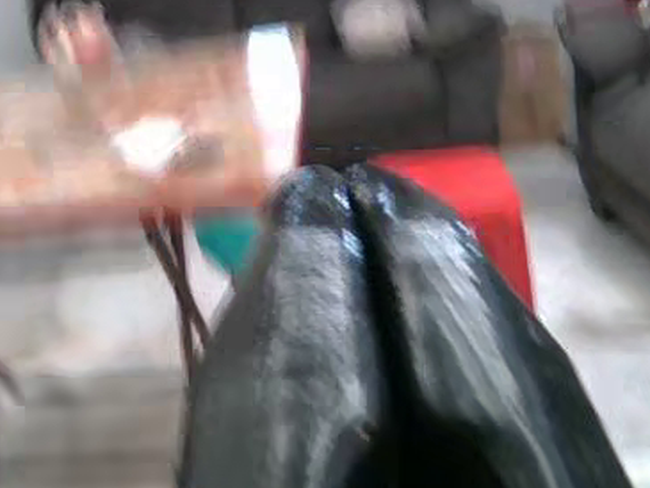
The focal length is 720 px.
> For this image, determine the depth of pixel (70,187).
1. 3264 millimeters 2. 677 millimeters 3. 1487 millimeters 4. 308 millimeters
2
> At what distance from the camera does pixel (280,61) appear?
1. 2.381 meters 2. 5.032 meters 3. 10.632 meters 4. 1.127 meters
4
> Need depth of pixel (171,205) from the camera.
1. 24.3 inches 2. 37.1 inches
1
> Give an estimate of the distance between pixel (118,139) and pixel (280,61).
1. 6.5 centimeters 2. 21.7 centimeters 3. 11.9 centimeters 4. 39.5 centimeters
4
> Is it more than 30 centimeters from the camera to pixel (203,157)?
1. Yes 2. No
1
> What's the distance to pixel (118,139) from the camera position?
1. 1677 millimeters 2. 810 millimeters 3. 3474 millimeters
2
